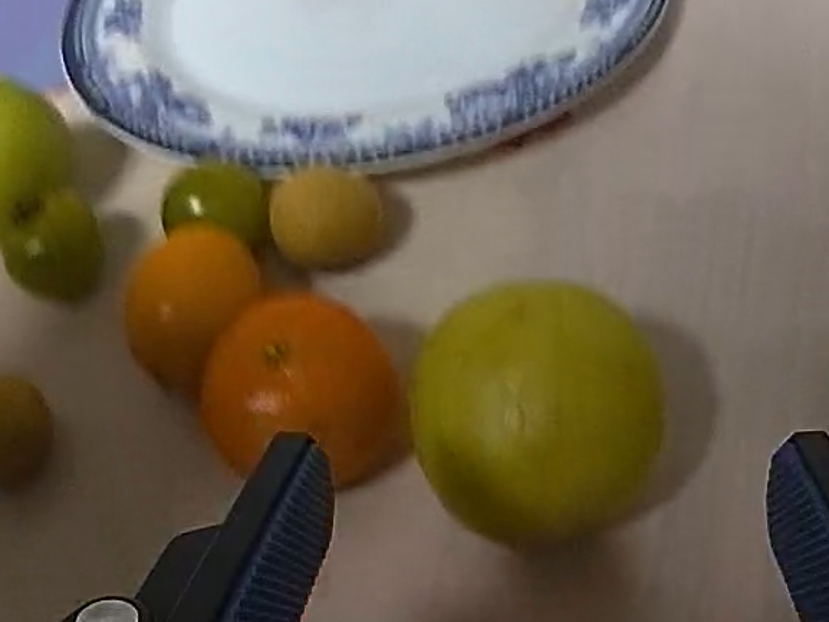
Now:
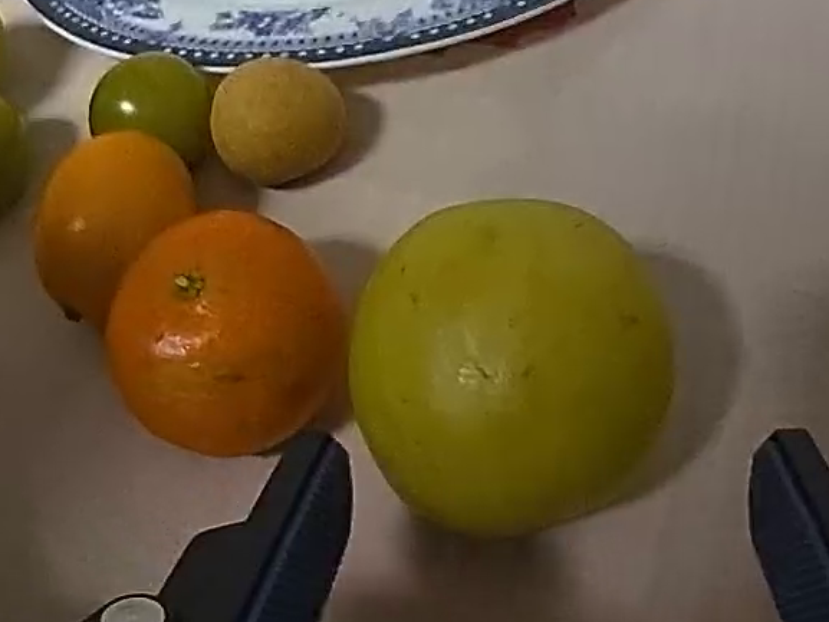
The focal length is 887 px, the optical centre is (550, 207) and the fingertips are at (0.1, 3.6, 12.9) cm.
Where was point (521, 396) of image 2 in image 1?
[551, 433]
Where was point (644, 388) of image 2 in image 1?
[642, 430]
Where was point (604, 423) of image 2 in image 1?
[612, 457]
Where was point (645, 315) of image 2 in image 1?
[643, 370]
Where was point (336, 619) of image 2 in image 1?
out of view
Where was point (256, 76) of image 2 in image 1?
[309, 181]
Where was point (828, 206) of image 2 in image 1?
[790, 276]
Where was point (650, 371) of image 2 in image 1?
[647, 417]
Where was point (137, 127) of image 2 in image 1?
[208, 224]
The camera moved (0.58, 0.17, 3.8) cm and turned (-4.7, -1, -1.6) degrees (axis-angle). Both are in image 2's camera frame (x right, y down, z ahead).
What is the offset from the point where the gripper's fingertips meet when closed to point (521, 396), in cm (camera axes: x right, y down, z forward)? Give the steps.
In image 1: (551, 433)
Lens distortion: small
With the camera's turn undone = (551, 433) rotated by (4.7, 1, 1.6) degrees = (561, 357)
Shift in x = 561 − 521 = 40 px
Pixels from centre = 561 − 550 = 11 px
Depth = (focal length × move right − pixels from centre × move ahead) ÷ shift = (887 × 0.58 − 11 × 3.8) ÷ 40 = (514.46 − 41.8) ÷ 40 = 472.66 ÷ 40 = 11.8 cm
Right of the camera = (x − centre x) × depth ÷ focal length = (521 − 550) × 11.8 ÷ 887 = -0.4 cm
Down from the camera = (y − centre y) × depth ÷ focal length = (396 − 207) × 11.8 ÷ 887 = 2.5 cm
Offset = (right, down, depth) − fingertips = (-0.4, 2.5, 11.8) − (0.1, 3.6, 12.9) = (-0.5, -1.1, -1.1) cm
Between the fingers? maybe
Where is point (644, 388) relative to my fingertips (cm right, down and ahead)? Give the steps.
In image 1: (642, 430)
Lens distortion: too large to triangulate
Depth ≈ 12.3 cm
Right of the camera = (x − centre x) × depth ÷ focal length = (644 − 550) × 12.3 ÷ 887 = 1.3 cm
Down from the camera = (y − centre y) × depth ÷ focal length = (388 − 207) × 12.3 ÷ 887 = 2.5 cm
Offset = (right, down, depth) − fingertips = (1.3, 2.5, 12.3) − (0.1, 3.6, 12.9) = (1.2, -1.1, -0.6) cm
Between the fingers? maybe
